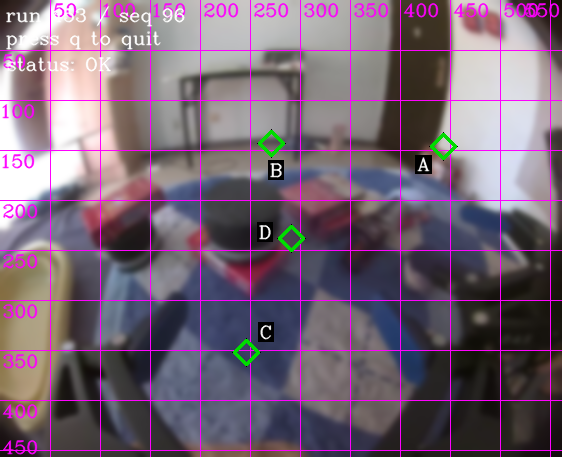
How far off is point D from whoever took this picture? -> 23.4 centimetres
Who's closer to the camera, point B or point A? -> point A
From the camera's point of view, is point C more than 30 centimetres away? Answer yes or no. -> no
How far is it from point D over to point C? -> 12.7 centimetres
